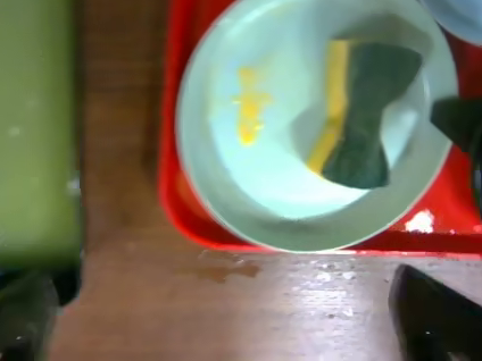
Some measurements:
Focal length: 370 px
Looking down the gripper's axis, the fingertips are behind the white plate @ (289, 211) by 15.8 cm.
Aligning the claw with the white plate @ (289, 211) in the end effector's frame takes 4.6 cm to the right and 8.5 cm down.
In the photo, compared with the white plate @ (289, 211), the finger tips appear lower.
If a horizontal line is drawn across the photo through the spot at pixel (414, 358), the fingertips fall above it.
